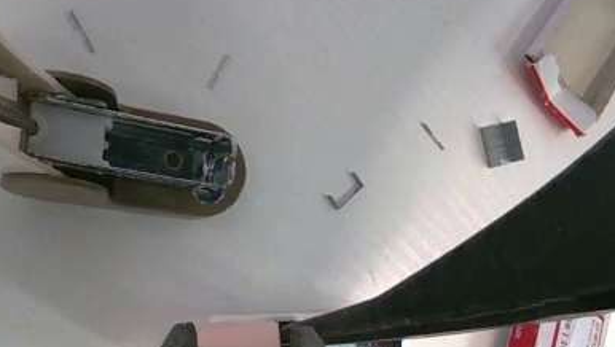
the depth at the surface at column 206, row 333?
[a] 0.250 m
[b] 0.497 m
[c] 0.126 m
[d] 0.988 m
[c] 0.126 m
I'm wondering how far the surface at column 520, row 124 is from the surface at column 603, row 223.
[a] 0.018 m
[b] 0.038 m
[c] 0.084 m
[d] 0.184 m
[d] 0.184 m
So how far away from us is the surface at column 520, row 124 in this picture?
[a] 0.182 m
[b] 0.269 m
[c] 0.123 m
[b] 0.269 m
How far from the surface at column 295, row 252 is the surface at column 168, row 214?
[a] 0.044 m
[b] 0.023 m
[a] 0.044 m
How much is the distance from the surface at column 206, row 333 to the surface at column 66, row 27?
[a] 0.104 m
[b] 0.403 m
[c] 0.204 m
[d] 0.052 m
[a] 0.104 m
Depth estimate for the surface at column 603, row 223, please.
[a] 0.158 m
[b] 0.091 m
[b] 0.091 m
